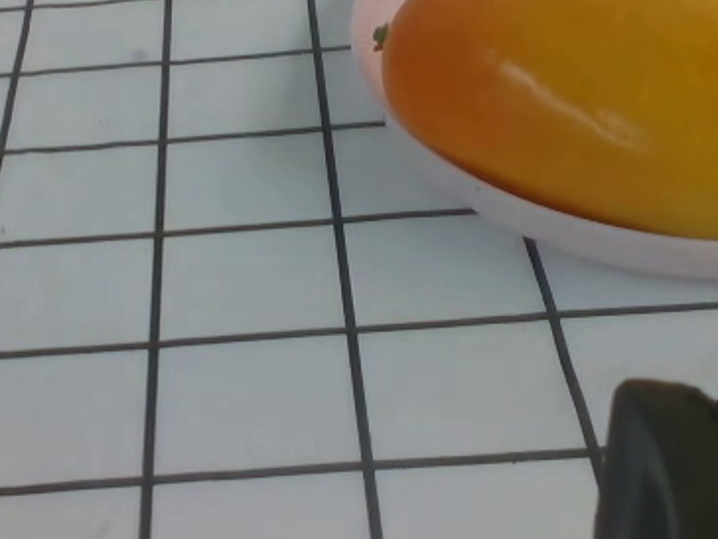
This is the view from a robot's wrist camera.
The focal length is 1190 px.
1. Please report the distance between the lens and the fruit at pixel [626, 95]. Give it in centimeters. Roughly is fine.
about 28 cm
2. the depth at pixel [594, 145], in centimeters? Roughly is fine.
about 28 cm
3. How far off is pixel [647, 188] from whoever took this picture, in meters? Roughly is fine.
about 0.28 m
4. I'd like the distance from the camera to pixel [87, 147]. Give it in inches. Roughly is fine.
about 13 in
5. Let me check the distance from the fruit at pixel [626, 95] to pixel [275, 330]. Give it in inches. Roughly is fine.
about 4 in
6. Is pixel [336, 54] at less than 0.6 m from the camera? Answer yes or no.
yes
